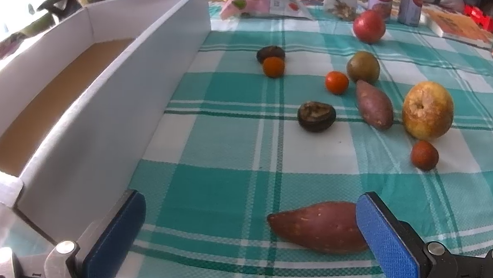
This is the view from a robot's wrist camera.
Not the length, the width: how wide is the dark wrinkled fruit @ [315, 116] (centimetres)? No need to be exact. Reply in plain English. The width of the dark wrinkled fruit @ [315, 116] is 4cm.
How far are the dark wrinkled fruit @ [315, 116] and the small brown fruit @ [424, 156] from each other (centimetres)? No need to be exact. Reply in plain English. The 3D distance between the dark wrinkled fruit @ [315, 116] and the small brown fruit @ [424, 156] comes to 12cm.
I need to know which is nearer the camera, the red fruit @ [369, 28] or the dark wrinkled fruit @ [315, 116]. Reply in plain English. For the red fruit @ [369, 28] versus the dark wrinkled fruit @ [315, 116], closer to the camera is the dark wrinkled fruit.
